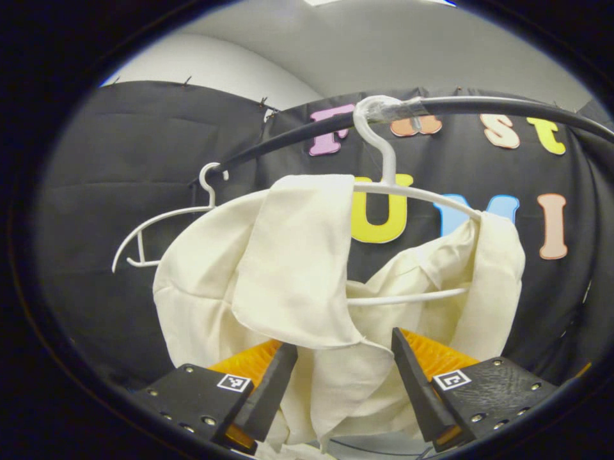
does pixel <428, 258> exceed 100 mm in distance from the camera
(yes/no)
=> yes
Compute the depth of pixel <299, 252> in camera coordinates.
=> Looks like 118 mm.
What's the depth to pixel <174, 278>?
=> 136 mm or so.
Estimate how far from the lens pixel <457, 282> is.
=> It's 147 mm away.
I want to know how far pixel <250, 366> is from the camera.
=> Its depth is about 87 mm.
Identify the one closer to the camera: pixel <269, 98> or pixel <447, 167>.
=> pixel <447, 167>
